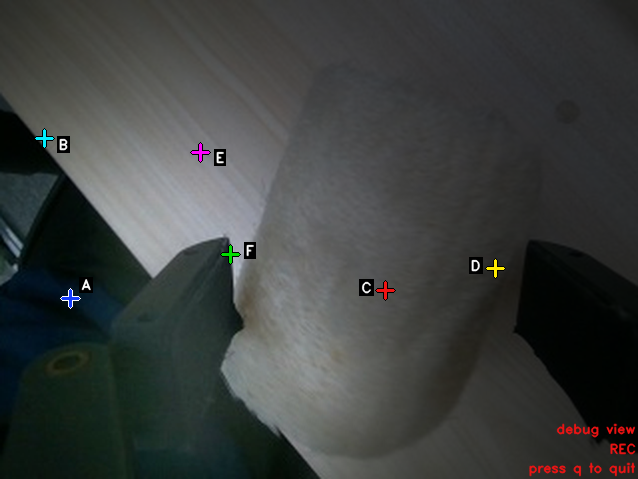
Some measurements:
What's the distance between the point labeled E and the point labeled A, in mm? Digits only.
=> 180
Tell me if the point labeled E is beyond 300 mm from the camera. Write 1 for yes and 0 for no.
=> 0
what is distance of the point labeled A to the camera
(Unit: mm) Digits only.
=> 284
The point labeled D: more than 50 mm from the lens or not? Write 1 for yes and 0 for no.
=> 1
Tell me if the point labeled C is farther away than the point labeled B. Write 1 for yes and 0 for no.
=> 0
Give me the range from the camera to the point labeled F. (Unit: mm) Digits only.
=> 96
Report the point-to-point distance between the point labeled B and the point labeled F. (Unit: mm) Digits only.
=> 145
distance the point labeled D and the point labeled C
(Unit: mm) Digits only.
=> 20
